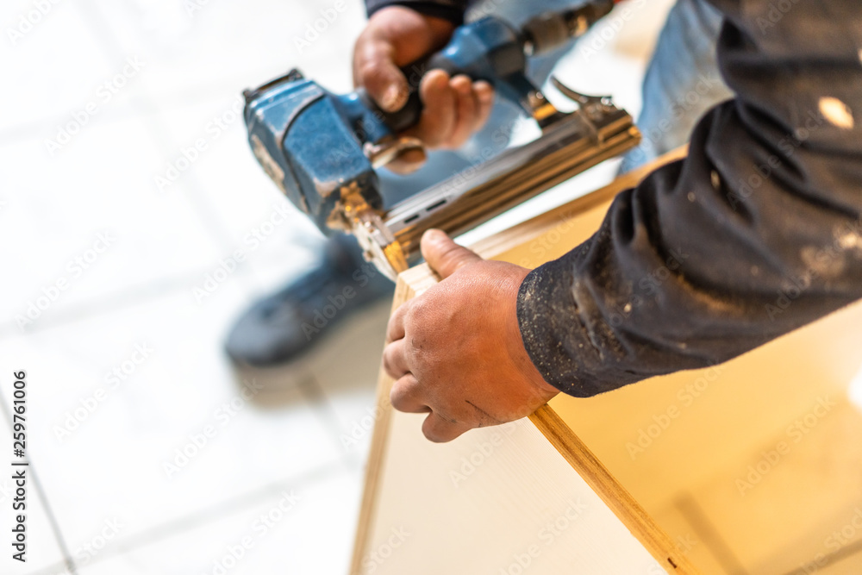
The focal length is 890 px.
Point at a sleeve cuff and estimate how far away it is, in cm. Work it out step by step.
Position in the image: (562, 334)
Opposite edges: (533, 270), (591, 396)
Span in the image = √((591 − 533)² + (396 − 270)²) = 139 px
Physical span ≈ 8.0 cm
Distance = focal length × physical span / span in the image = 890 × 8.0 / 139 = 51.2 cm
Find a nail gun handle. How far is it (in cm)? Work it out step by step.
Position in the image: (468, 59)
Opposite edges: (371, 110), (521, 40)
Span in the image = √((521 − 371)² + (110 − 40)²) = 166 px
Physical span ≈ 14.6 cm
Distance = focal length × physical span / span in the image = 890 × 14.6 / 166 = 78.3 cm
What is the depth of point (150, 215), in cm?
114.6
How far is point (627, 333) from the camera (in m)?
0.48
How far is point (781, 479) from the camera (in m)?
0.70
